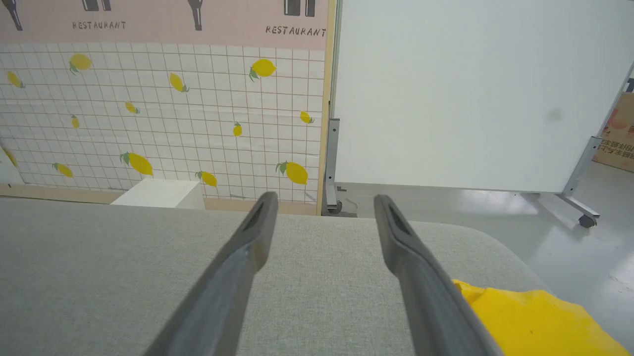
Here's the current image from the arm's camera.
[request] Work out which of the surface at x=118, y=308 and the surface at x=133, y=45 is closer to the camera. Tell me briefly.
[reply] Looks like the surface at x=118, y=308.
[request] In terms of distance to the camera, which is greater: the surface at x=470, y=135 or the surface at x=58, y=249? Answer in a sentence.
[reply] My answer is the surface at x=470, y=135.
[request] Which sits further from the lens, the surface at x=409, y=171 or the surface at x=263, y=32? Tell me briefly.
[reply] The surface at x=409, y=171, by depth.
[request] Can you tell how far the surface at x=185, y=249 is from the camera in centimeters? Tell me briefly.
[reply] Maybe 32.6 cm.
